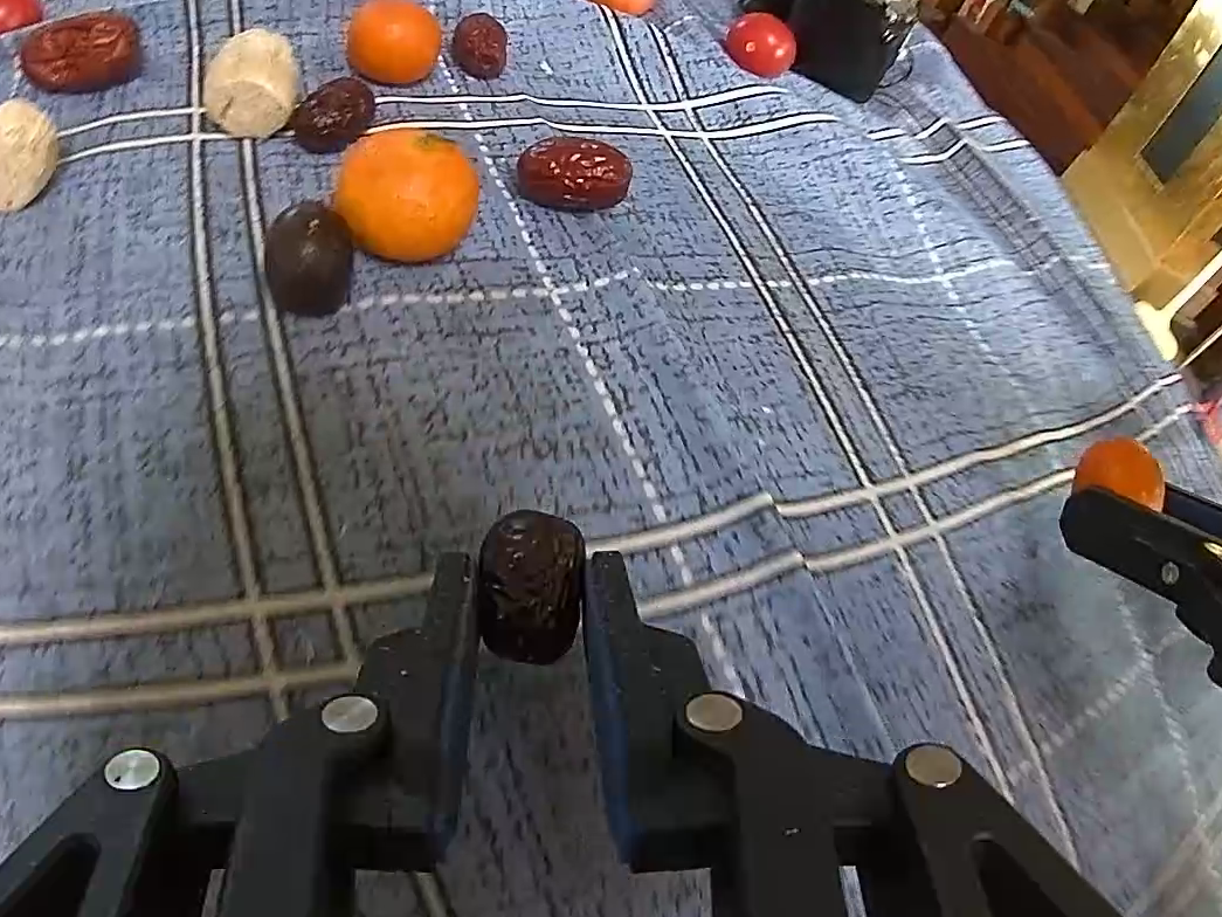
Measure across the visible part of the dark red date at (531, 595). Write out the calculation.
Actual span: about 2.6 cm
Endpoints: (531, 510), (531, 664)
Apparent span = 664 - 510 = 154 px
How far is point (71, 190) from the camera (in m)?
0.170
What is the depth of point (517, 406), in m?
0.164
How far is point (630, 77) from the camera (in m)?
0.252
